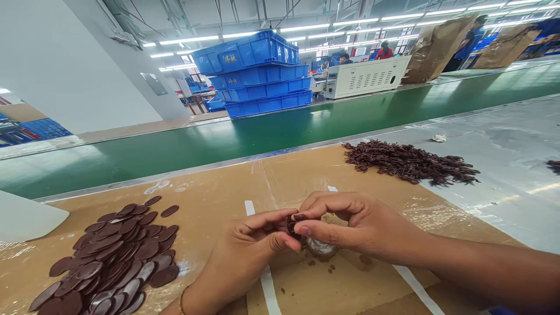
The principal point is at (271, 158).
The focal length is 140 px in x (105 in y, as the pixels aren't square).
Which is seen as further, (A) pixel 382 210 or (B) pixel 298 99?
(B) pixel 298 99

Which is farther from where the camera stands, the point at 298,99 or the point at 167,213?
the point at 298,99

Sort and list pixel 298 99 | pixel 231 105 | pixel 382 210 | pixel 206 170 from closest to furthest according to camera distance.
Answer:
1. pixel 382 210
2. pixel 206 170
3. pixel 231 105
4. pixel 298 99

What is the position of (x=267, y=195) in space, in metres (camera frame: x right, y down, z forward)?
(-0.009, 0.106, 0.297)

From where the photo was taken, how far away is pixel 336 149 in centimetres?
41.7

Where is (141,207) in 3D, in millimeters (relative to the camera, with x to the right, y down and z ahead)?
(-299, 150, 314)

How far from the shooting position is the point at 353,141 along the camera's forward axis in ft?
1.463

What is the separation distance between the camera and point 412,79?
1249 millimetres

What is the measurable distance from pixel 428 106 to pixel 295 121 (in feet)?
3.656

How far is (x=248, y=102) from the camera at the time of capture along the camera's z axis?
859 millimetres

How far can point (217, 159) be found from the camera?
4.770ft

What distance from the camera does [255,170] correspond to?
38.1 centimetres

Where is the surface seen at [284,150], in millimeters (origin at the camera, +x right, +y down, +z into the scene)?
(45, -34, 453)

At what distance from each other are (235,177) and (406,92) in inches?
65.37

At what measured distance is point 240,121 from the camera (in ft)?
3.663

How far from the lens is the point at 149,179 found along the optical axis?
0.431 m

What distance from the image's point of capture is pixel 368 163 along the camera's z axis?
13.26 inches

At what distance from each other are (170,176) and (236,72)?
0.715 metres

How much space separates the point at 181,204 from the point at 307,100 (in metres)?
1.059

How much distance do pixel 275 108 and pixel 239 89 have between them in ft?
0.935

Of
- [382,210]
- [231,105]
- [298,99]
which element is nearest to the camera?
[382,210]

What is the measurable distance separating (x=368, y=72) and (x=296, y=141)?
0.834 metres

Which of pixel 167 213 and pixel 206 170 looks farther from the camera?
pixel 206 170
